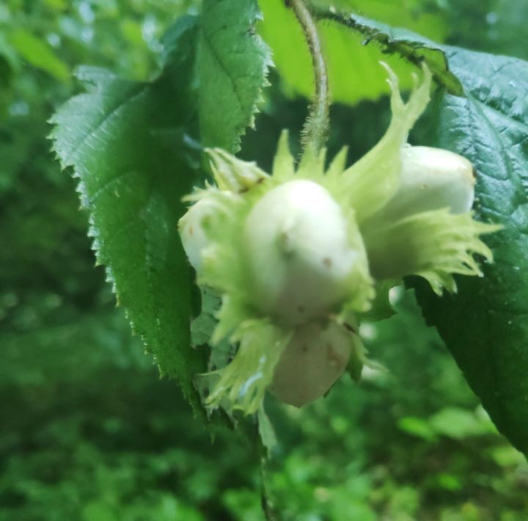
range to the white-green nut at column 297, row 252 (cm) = 10.1
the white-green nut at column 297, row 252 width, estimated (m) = 0.015
